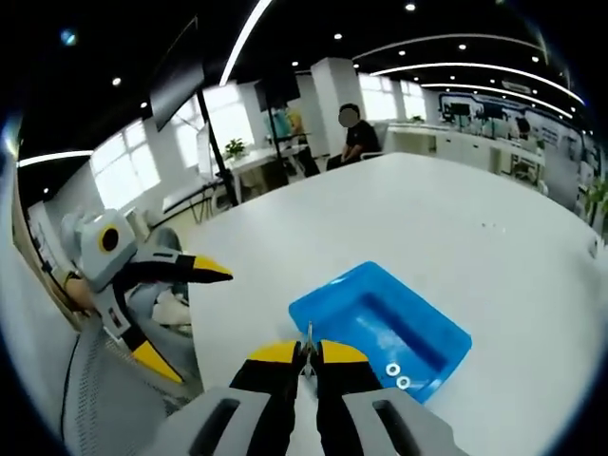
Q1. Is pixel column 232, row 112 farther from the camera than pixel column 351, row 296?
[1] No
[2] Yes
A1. 2

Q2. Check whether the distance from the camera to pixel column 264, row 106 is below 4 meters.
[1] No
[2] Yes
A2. 2

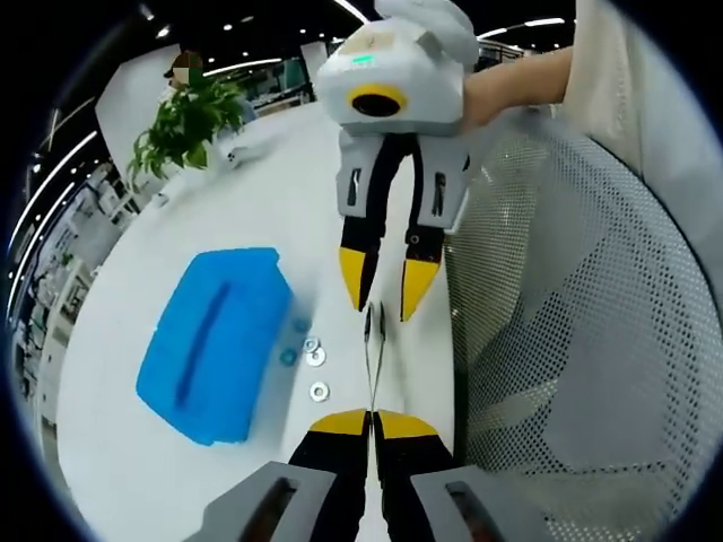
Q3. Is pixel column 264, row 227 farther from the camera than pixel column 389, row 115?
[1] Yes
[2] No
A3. 1

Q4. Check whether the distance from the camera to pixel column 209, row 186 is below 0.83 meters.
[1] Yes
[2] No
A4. 1

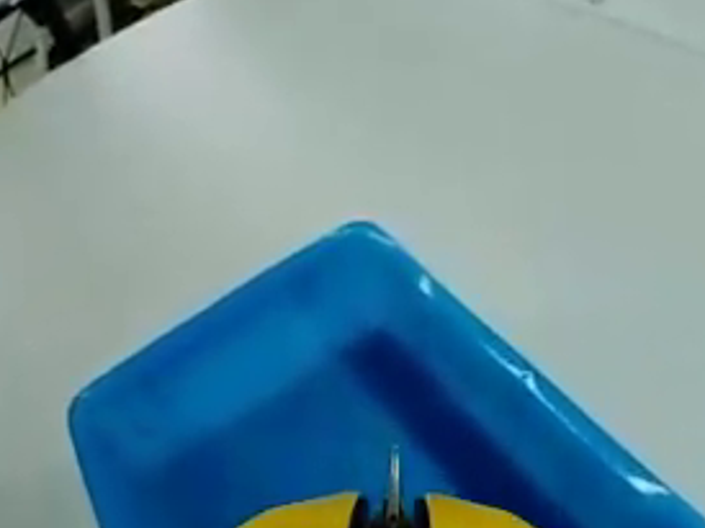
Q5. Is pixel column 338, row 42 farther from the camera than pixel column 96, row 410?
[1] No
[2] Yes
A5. 2

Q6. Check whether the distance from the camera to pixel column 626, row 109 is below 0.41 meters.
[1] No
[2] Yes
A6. 2

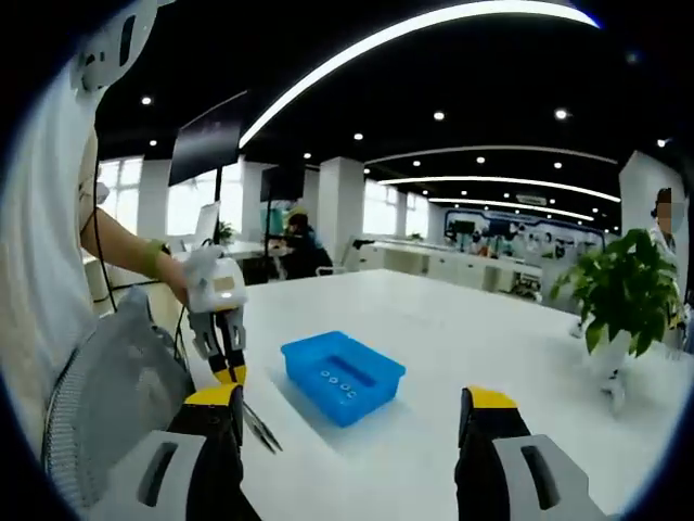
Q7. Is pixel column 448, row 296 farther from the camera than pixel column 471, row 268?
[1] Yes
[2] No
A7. 2

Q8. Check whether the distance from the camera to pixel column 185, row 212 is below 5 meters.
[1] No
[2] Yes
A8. 2

